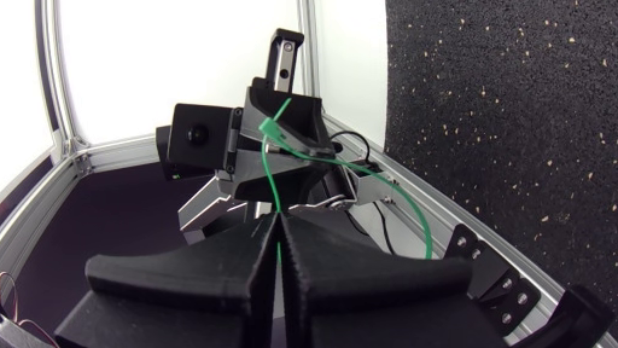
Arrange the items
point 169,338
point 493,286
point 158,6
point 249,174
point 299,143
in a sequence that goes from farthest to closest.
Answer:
point 158,6 → point 493,286 → point 249,174 → point 299,143 → point 169,338

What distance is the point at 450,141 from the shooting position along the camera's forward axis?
1.129 ft

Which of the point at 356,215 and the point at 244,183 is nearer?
the point at 244,183

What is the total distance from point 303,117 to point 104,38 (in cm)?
73.9

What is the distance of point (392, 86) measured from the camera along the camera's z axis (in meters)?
0.436

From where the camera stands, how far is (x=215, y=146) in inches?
7.44

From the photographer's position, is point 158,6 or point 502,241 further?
point 158,6

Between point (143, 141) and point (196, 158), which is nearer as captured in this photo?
point (196, 158)

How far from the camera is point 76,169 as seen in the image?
0.586 m

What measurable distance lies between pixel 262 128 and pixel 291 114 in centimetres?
4.0

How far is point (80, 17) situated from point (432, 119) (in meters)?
0.892

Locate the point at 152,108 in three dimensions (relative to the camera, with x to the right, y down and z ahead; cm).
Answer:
(-44.4, -18.1, 67.5)

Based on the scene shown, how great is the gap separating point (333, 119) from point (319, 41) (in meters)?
0.222

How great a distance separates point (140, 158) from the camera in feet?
2.276

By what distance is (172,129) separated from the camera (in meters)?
0.179

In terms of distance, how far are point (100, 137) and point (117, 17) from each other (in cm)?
36.1

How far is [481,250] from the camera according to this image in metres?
0.280

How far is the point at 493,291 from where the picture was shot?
0.788 ft

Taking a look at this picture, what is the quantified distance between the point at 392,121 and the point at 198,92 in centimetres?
53.7

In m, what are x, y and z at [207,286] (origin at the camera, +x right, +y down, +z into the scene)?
(-0.016, 0.018, 0.039)

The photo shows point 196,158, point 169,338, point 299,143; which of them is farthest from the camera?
point 196,158

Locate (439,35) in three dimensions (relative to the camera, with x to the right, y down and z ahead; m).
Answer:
(0.181, -0.178, 0.305)

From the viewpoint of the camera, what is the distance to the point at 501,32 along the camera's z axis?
215 mm
